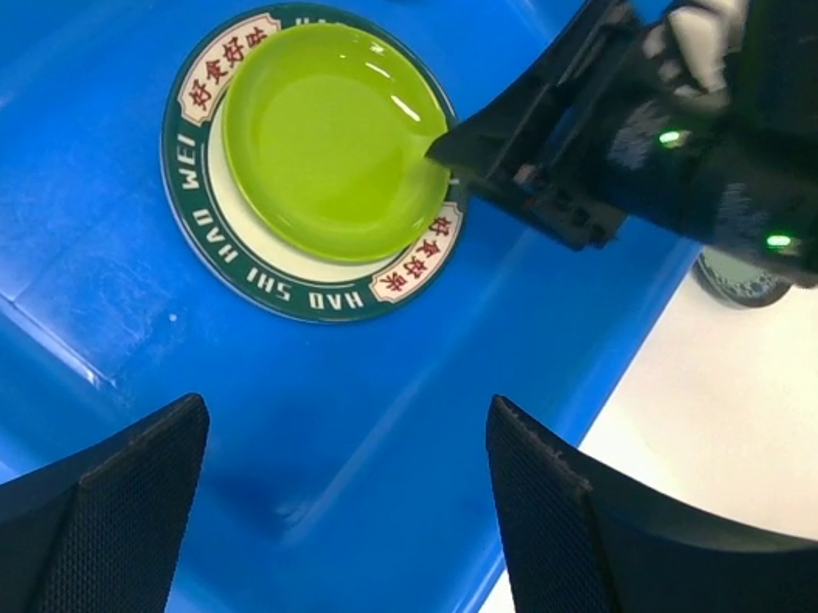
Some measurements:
how much distance between gripper fingers and the green plate seen at (334, 118)
Give it in cm. Digits only.
Answer: 28.1
